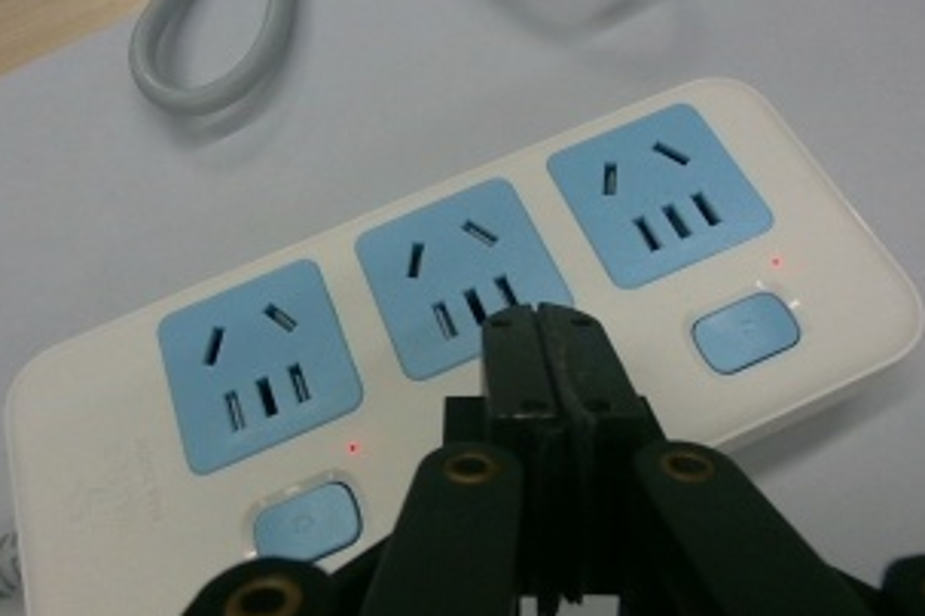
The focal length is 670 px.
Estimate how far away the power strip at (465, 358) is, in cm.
12.4
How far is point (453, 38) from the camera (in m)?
0.20
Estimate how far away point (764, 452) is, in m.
0.14
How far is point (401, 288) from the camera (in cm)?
12.9
